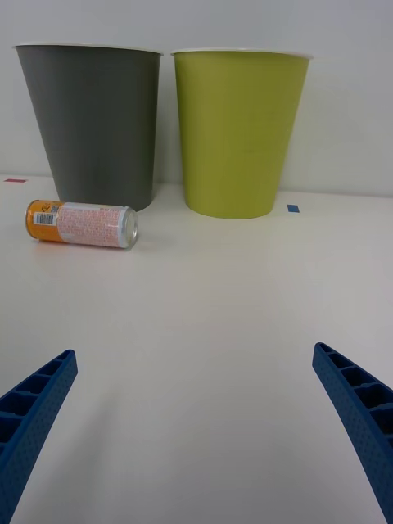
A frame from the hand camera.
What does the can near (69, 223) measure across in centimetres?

Probably around 5.0 centimeters.

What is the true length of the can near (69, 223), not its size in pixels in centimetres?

It's 14.0 centimeters long.

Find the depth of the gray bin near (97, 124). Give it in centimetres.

Roughly 43.4 centimeters.

